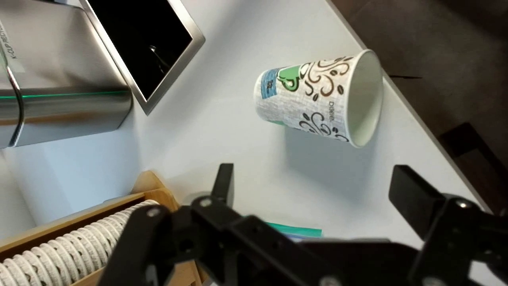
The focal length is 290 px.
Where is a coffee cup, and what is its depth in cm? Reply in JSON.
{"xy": [313, 97], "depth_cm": 25.8}
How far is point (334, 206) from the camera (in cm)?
35.4
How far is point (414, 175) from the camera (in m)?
0.14
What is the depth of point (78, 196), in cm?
72.2
